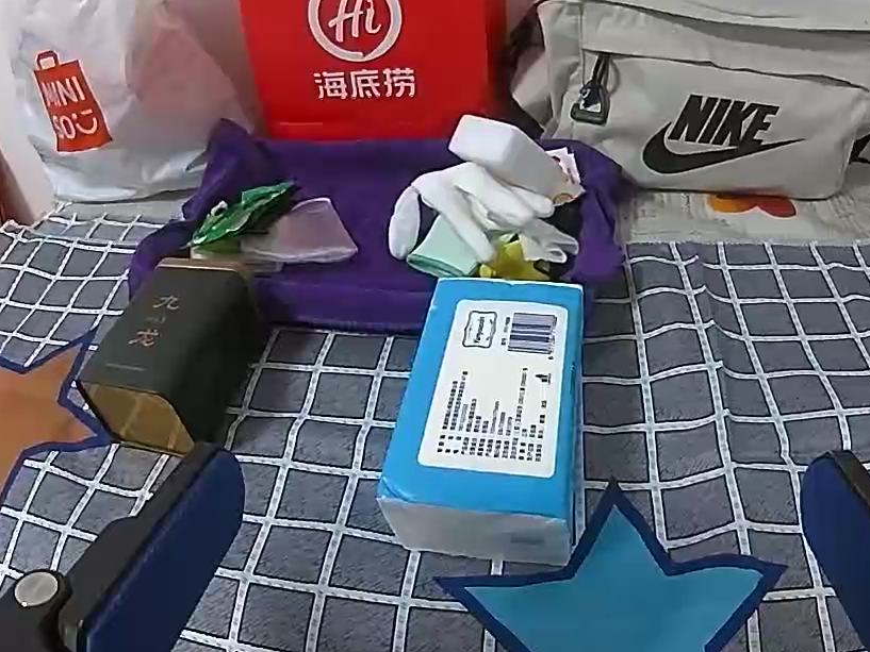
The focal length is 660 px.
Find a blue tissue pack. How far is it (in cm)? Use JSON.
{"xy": [494, 413], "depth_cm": 31.7}
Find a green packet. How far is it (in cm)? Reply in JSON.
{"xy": [241, 213], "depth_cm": 49.4}
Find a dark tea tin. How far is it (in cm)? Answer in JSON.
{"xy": [171, 354], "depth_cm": 34.0}
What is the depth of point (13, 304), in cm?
45.8
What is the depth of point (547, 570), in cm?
30.3
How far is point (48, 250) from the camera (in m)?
0.51
